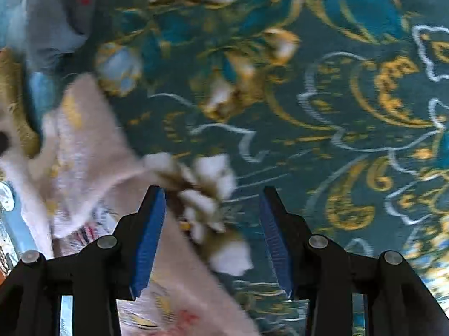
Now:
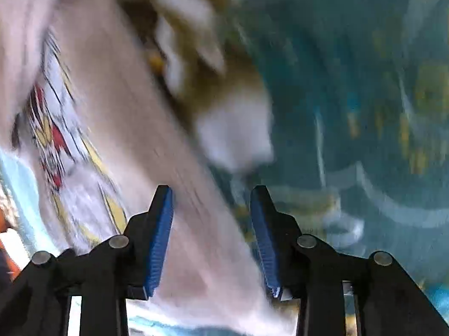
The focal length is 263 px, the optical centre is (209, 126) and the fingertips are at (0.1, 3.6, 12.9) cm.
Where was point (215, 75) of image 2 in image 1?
[220, 233]
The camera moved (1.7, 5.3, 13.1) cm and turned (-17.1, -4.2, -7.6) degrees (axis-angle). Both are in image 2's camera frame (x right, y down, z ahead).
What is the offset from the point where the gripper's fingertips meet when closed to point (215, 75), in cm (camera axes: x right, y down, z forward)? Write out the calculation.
Same point in image 1: (220, 233)
Lens distortion: too large to triangulate
Depth ≈ 12.0 cm
Right of the camera = (x − centre x) × depth ÷ focal length = (215 − 209) × 12.0 ÷ 263 = 0.3 cm
Down from the camera = (y − centre y) × depth ÷ focal length = (75 − 126) × 12.0 ÷ 263 = -2.3 cm
From the fingertips = (right, down, depth) − fingertips = (0.3, -2.3, 12.0) − (0.1, 3.6, 12.9) = (0.2, -5.9, -0.9) cm
Would closing now pinch that exact spot? no
